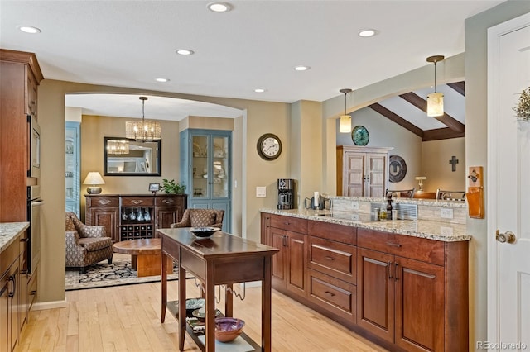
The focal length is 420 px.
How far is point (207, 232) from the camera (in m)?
3.217
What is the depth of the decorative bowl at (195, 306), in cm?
355.3
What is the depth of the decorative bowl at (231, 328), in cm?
297.1
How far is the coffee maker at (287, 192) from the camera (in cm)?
526.6
